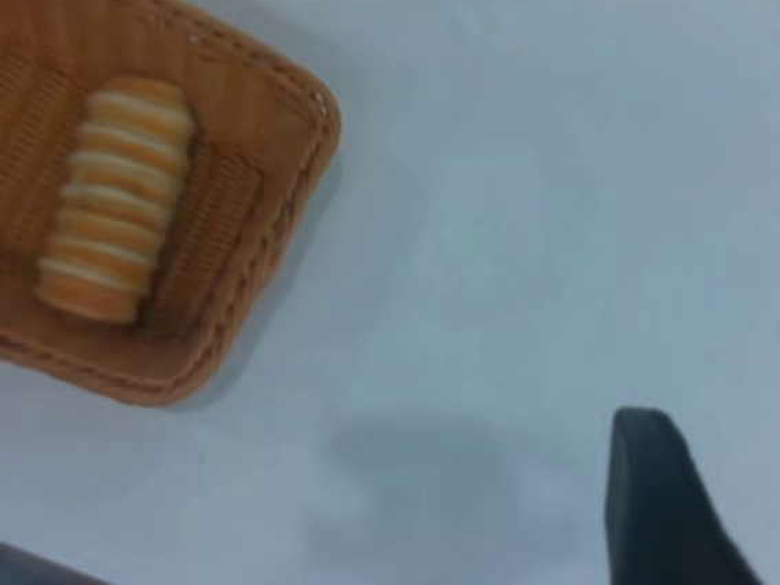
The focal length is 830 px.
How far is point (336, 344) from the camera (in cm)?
53.6
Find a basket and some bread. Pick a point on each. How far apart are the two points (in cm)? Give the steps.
Basket: pixel (80, 26), depth ~ 49.4 cm
Bread: pixel (130, 161), depth ~ 47.9 cm
Difference in the image plane ~ 8.8 cm
Depth difference = 49.4 - 47.9 = 1.5 cm
Distance = sqrt(difference in the image plane**2 + depth difference**2) = sqrt(8.8**2 + 1.5**2) = 8.9 cm
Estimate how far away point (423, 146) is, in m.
0.568
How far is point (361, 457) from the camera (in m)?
0.526
